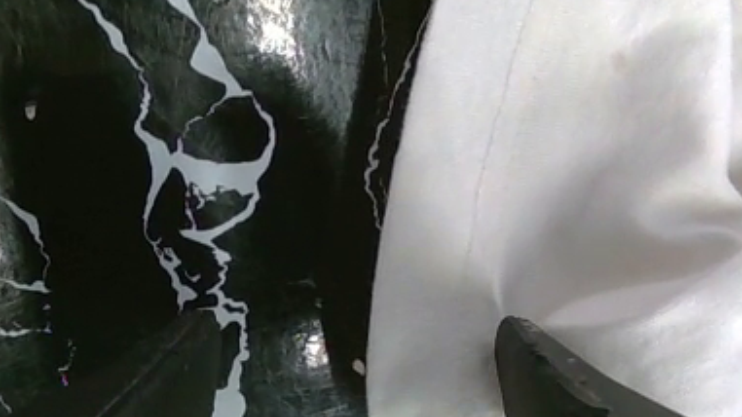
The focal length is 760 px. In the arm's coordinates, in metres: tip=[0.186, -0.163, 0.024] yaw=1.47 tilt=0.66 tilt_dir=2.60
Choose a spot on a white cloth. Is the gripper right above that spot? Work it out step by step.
White cloth: pixel (704, 65)
Where the gripper would land: (333, 308)
Error right in the image ≈ 0.068 m
Error up in the image ≈ 0.052 m
Image right, in the arm's axes = (cos(yaw), sin(yaw)) = (cos(1.47), sin(1.47)) = (0.101, 0.995)
Image up, in the arm's axes = (-sin(yaw), cos(yaw)) = (-0.995, 0.101)
Move = error right × image right + error up × image up = 0.068 × (0.101, 0.995) + 0.052 × (-0.995, 0.101) = (-0.045, 0.073) m
New position = tip + move = (0.186, -0.163) + (-0.045, 0.073) = (0.141, -0.090) m
Distance to move = √((-0.045)² + 0.073²) = 0.086 m
Lined up (within 0.02 m)? 0.086 ≥ 0.02, so no
